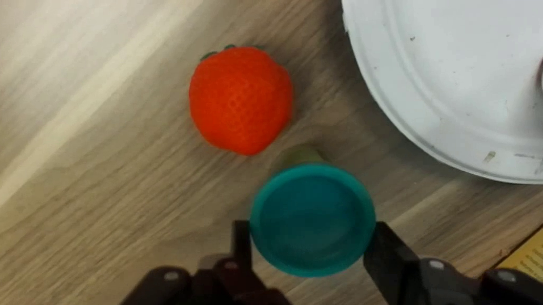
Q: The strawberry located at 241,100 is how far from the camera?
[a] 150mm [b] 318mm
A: a
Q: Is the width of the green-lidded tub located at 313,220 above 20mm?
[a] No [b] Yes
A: b
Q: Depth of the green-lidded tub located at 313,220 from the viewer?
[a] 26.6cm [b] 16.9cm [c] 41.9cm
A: b
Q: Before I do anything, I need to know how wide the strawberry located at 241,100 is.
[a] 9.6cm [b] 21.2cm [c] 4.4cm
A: c
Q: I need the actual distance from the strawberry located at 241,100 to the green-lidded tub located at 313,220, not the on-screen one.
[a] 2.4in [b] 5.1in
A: a
